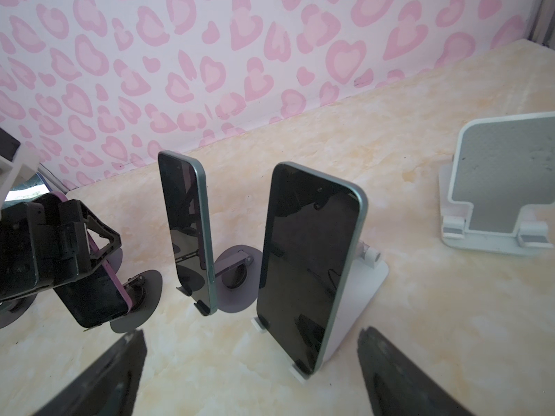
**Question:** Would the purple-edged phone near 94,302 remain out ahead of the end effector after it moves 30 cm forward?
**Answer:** no

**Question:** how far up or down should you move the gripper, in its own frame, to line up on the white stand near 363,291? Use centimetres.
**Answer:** down 7.6 cm

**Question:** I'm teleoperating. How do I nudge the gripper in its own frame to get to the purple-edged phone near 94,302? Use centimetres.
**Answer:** left 17.4 cm / down 12.2 cm / forward 13.3 cm

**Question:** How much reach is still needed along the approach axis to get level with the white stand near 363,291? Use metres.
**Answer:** 0.100 m

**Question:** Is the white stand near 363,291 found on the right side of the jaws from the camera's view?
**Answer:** yes

